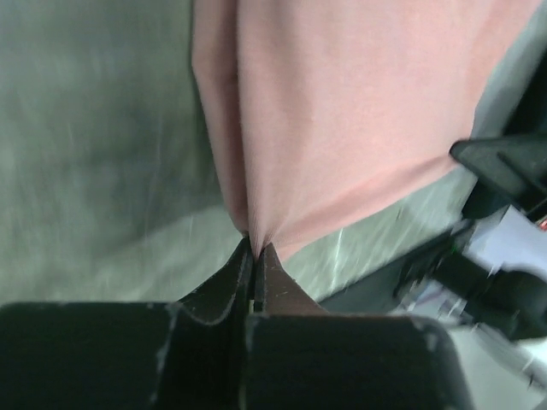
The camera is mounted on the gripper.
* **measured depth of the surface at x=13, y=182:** 11 cm.
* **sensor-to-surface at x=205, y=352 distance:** 5 cm.
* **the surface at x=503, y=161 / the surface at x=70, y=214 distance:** 30 cm.
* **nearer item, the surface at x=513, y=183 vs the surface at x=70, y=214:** The surface at x=70, y=214.
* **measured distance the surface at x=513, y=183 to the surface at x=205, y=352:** 31 cm.
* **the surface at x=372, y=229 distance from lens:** 31 cm.
